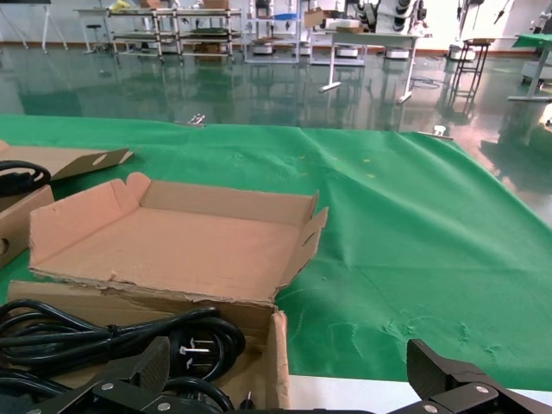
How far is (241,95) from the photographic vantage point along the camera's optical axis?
3.634 meters

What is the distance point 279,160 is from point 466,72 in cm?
479.3

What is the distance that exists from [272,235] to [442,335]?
18.9cm

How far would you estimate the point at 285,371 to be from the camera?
0.649ft

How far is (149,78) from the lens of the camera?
13.973 ft

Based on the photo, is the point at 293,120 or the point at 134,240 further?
the point at 293,120

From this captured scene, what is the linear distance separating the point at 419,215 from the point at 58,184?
0.500 metres

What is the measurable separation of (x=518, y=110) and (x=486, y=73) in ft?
4.699

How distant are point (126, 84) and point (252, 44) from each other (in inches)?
74.57

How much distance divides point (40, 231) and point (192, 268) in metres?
0.151

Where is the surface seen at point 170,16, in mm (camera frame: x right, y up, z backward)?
(-1543, 2756, -4806)

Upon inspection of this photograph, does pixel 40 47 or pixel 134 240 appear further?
pixel 40 47

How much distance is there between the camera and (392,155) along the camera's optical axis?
1.952 ft

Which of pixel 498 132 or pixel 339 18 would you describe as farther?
pixel 339 18

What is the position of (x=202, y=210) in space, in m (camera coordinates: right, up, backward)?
(-0.098, -0.003, -0.437)

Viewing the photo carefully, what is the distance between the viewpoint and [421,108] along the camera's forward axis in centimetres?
323.5

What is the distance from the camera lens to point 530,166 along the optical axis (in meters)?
2.267

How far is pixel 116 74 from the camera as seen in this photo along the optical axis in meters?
4.380

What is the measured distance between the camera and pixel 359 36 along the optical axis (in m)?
2.848

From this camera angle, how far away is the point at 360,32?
285.9 cm

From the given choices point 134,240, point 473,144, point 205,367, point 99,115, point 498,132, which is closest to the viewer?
point 205,367

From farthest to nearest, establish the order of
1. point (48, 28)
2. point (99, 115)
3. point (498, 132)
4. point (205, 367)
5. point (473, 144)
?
1. point (48, 28)
2. point (99, 115)
3. point (498, 132)
4. point (473, 144)
5. point (205, 367)

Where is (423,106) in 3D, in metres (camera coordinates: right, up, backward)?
(1.418, 0.998, -3.281)
